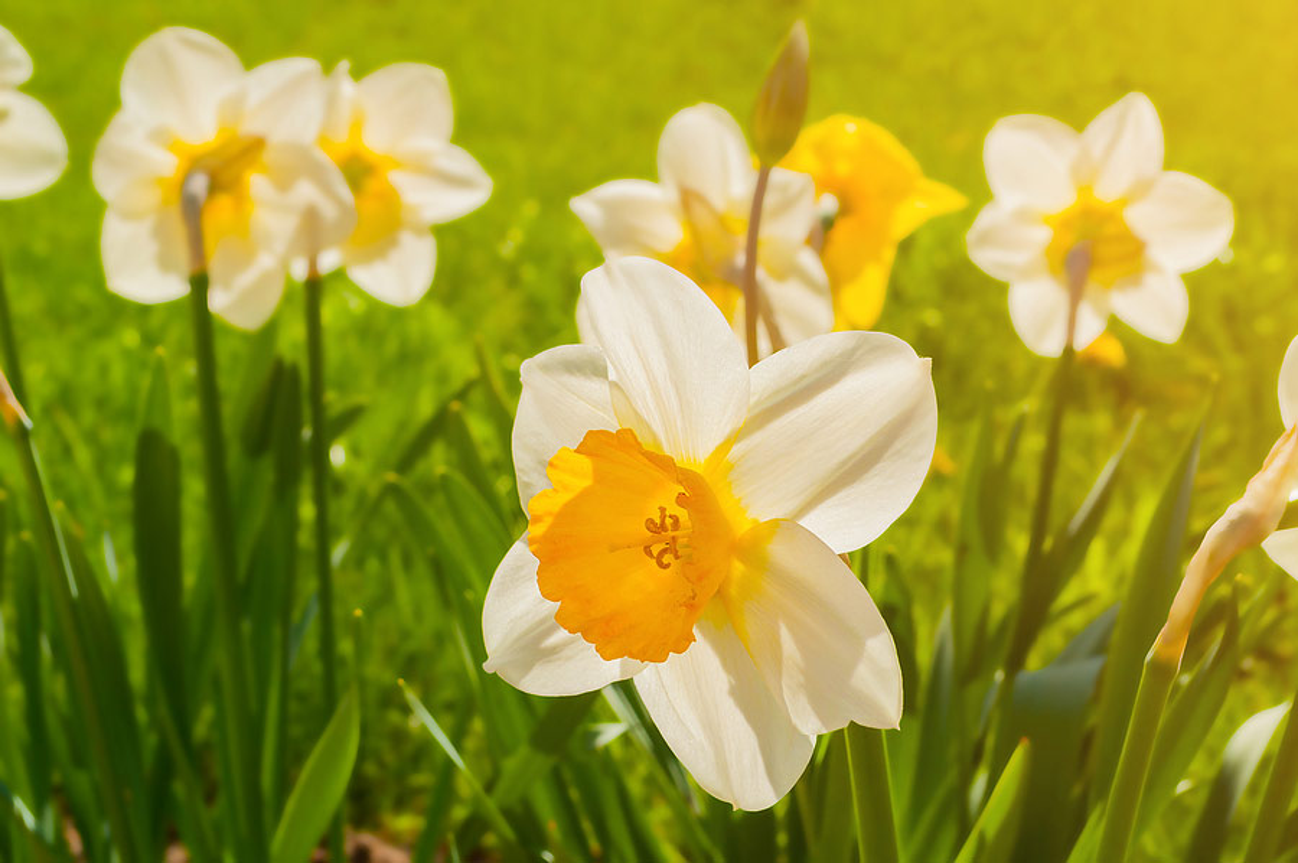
The white petal near <837, 435> is approximately 1.3in in width.
The distance from the camera to the pale yellow flower near <864, 208> comes out to 19.5in.
Along the camera's viewing axis, the white petal near <837, 435> is 12.6in out.
The width of the yellow center near <632, 544> is 1.5in.
